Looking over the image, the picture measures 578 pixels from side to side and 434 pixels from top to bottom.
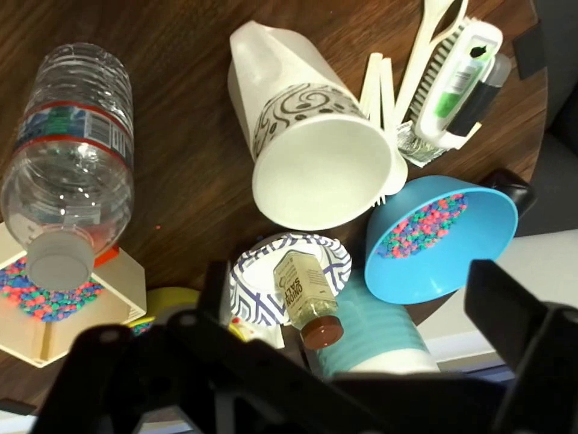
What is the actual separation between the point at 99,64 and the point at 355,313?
378 millimetres

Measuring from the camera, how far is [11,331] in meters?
0.419

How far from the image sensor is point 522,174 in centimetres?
55.8

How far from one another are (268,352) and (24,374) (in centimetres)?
57.6

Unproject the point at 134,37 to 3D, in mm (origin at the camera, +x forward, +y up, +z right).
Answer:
(323, 133, -114)

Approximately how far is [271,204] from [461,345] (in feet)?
3.921

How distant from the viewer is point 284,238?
1.502 ft

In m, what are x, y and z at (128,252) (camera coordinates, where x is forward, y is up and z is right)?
(0.464, -0.038, -0.172)

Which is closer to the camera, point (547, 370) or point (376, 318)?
point (547, 370)

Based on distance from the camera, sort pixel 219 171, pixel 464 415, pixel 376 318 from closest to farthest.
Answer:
pixel 464 415 < pixel 219 171 < pixel 376 318

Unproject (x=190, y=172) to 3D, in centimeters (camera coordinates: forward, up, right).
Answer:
(41.6, 4.2, -9.4)

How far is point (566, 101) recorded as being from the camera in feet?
5.031

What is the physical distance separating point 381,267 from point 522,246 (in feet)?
4.613

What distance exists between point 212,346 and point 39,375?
0.562 metres

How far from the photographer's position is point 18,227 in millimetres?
202

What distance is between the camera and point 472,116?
383 mm

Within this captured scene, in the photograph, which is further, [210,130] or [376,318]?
[376,318]

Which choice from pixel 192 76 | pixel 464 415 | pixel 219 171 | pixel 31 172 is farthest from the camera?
pixel 219 171

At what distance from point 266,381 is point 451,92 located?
0.379m

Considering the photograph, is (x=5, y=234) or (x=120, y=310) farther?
(x=120, y=310)

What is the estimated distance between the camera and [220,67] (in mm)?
355

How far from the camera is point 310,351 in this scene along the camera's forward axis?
0.700m

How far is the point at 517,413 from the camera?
76 millimetres
